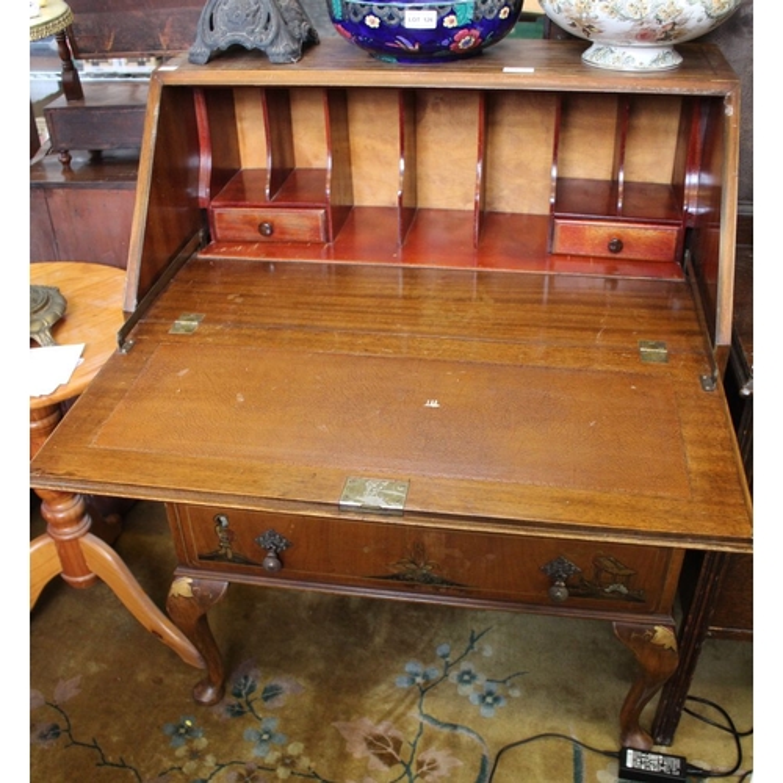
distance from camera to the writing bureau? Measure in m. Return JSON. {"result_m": 1.63}
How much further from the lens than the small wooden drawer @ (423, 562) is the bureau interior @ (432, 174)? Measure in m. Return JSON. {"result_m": 0.29}
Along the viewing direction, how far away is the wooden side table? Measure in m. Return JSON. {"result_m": 1.90}
